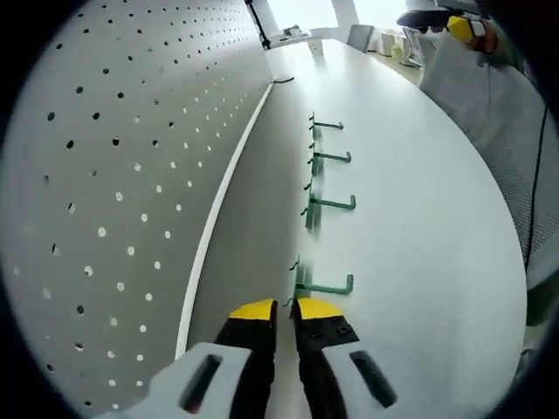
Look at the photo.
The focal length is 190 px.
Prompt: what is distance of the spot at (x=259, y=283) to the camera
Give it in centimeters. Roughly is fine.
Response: about 14 centimeters

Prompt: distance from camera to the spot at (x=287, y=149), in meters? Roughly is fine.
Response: about 0.22 meters

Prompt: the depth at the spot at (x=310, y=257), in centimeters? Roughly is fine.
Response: about 14 centimeters

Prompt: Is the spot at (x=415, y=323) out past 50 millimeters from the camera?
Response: yes

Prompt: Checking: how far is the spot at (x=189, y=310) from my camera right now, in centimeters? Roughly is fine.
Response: about 13 centimeters

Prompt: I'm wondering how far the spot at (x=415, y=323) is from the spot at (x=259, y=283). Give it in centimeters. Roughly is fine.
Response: about 12 centimeters

